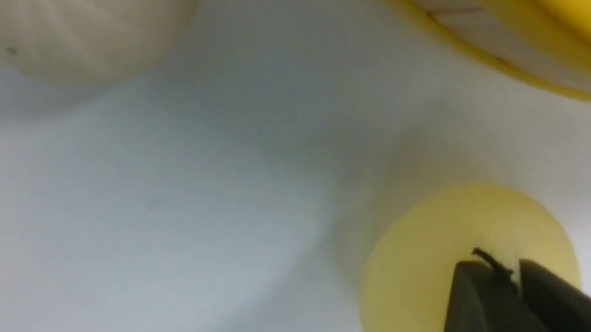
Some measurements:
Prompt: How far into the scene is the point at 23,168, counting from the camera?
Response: ~14.3 cm

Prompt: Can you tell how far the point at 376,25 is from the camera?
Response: ~14.0 cm

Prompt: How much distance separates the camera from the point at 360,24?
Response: ~14.0 cm

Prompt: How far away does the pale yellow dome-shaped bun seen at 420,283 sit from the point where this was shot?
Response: ~14.8 cm

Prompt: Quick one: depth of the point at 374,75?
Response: ~14.3 cm

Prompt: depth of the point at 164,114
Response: ~14.2 cm

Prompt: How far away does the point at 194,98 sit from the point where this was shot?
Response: ~14.1 cm

